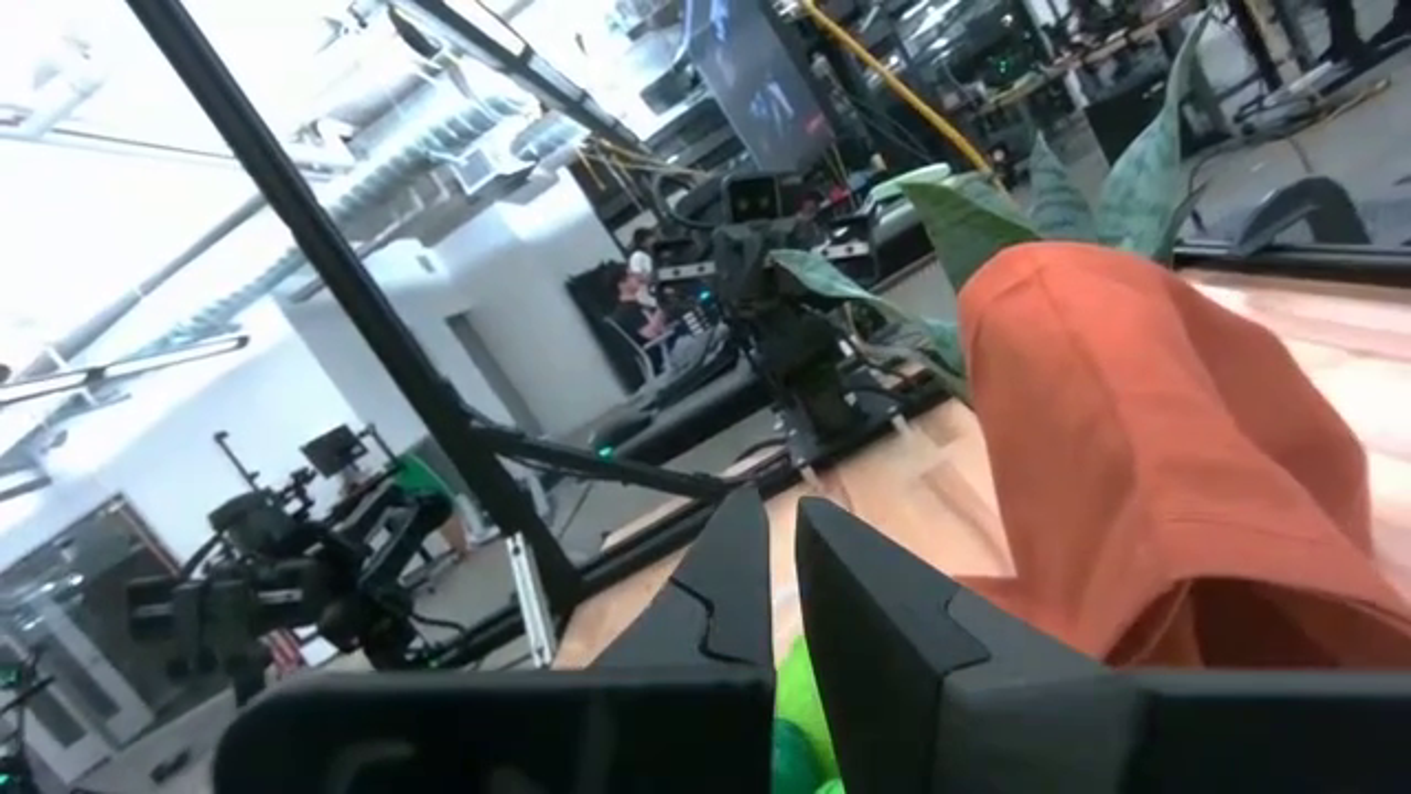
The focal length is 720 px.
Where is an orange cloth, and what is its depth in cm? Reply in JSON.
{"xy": [1178, 462], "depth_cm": 16.3}
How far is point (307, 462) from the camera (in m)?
4.56
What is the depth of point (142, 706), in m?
4.22
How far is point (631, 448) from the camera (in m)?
1.15
